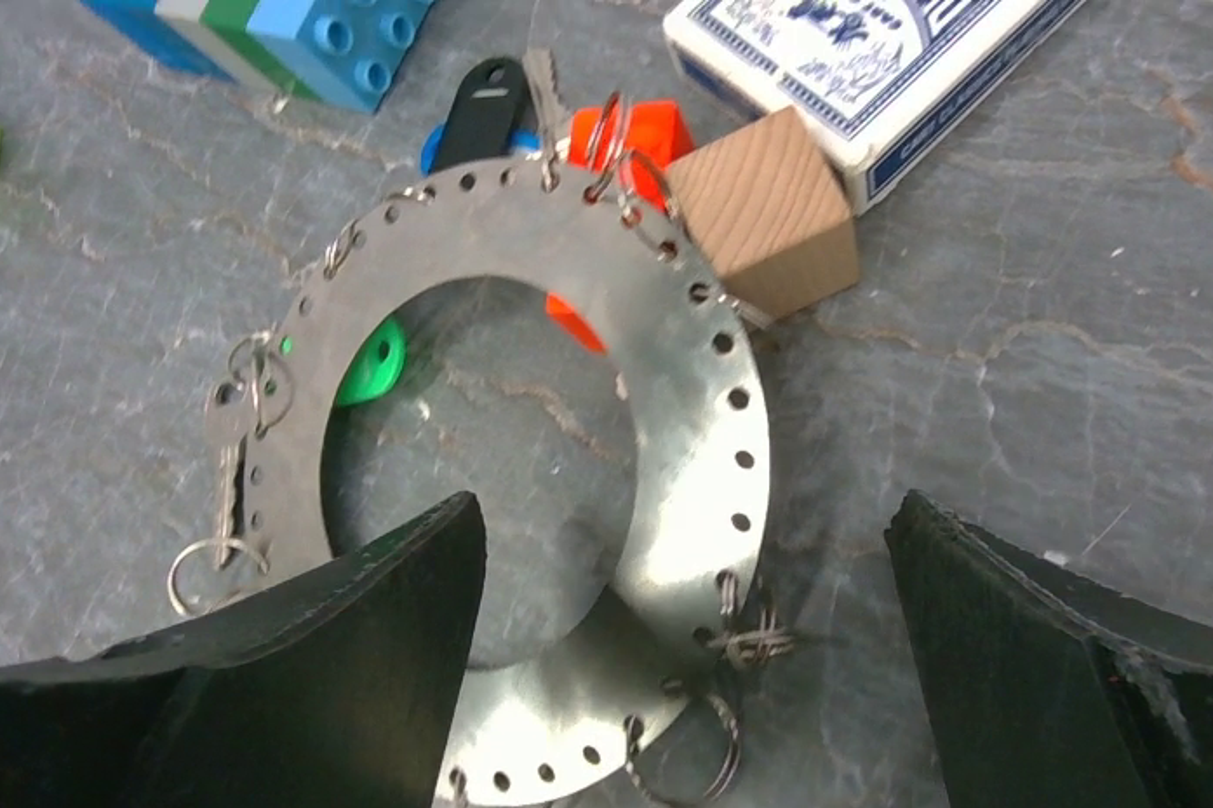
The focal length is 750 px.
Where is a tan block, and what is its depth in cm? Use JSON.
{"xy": [763, 204], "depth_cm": 14.8}
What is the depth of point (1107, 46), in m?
0.170
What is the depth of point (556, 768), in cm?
14.9
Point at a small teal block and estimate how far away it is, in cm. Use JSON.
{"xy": [338, 42], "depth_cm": 20.4}
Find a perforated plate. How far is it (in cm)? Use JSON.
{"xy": [538, 739], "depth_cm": 15.2}
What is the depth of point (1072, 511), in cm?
14.7
